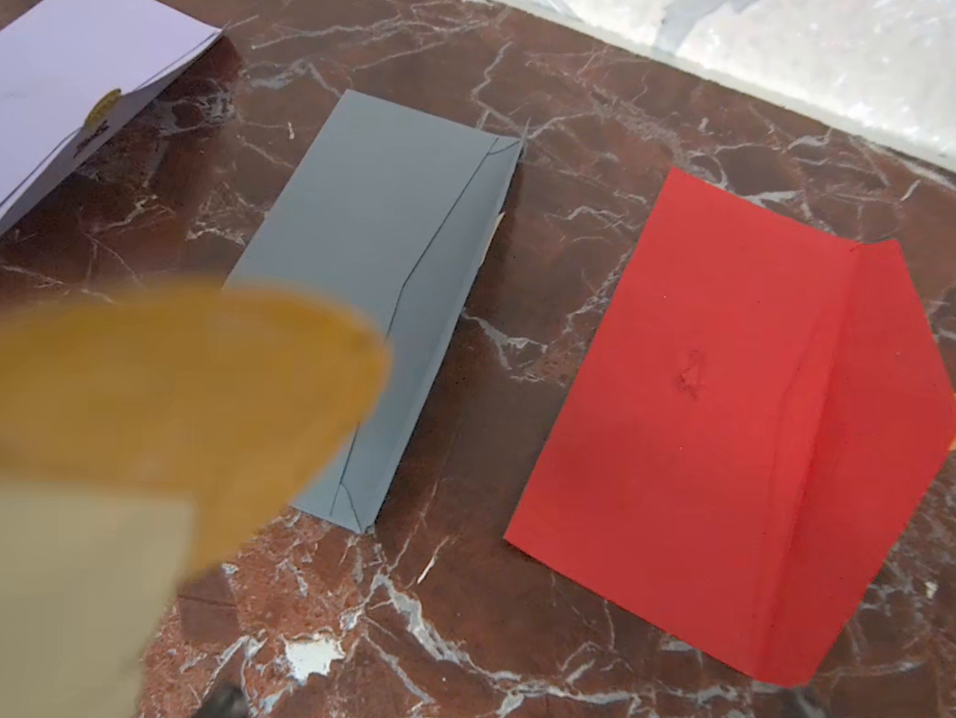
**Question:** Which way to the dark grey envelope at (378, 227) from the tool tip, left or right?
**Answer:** left

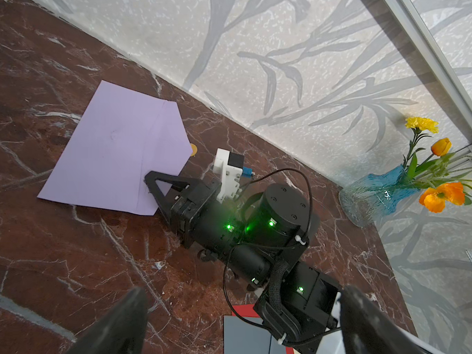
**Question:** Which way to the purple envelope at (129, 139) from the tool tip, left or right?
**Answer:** left

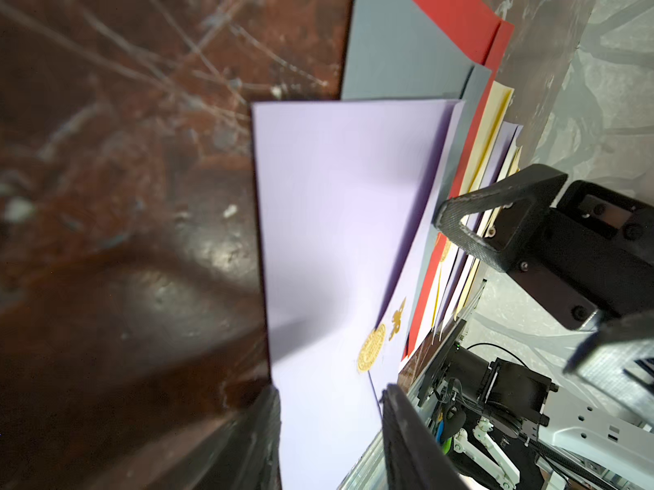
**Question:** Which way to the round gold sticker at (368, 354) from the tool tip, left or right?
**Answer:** right

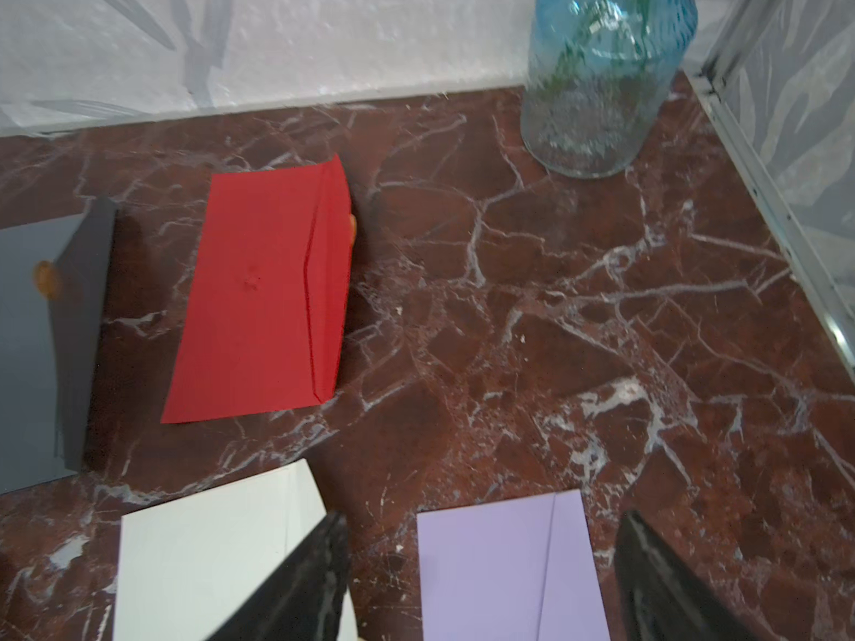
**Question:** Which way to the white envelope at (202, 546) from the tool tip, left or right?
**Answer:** left

